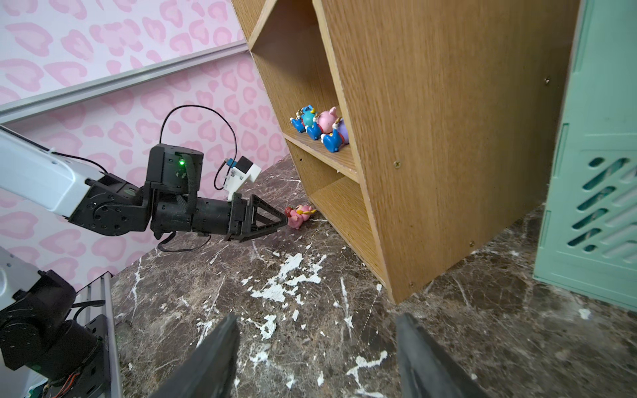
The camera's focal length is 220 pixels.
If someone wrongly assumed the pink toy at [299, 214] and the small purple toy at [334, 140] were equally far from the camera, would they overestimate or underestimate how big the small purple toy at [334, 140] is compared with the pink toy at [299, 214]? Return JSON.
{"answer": "overestimate"}
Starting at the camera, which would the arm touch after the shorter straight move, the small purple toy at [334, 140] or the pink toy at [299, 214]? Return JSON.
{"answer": "the small purple toy"}
